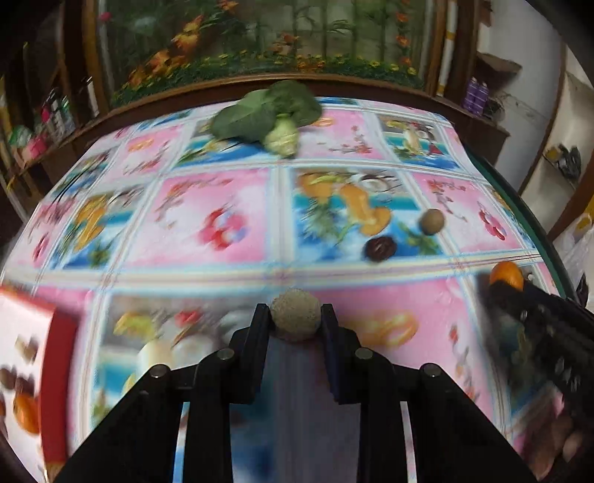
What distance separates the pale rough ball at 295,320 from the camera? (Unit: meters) around 0.107 m
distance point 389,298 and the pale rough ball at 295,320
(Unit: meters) around 0.067 m
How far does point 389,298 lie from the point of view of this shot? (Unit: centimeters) around 13.6 cm
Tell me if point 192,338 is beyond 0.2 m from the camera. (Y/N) N
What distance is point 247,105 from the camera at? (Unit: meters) around 0.232 m
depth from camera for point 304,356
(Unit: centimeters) around 11.4 cm
